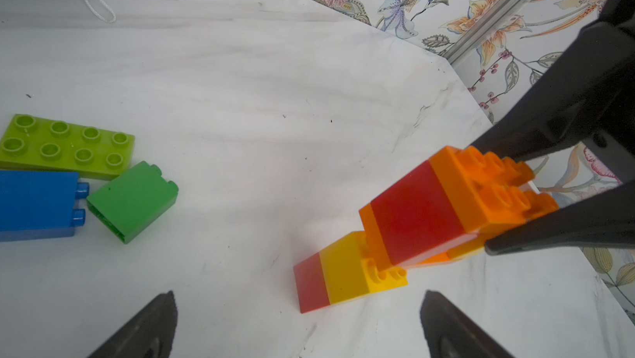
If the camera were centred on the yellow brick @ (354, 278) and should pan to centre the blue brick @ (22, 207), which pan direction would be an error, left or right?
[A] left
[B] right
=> [B]
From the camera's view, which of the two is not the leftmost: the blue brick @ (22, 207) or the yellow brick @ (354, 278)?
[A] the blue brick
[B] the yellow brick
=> [B]
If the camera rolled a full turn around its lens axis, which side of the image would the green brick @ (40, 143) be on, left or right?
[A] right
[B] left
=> [B]
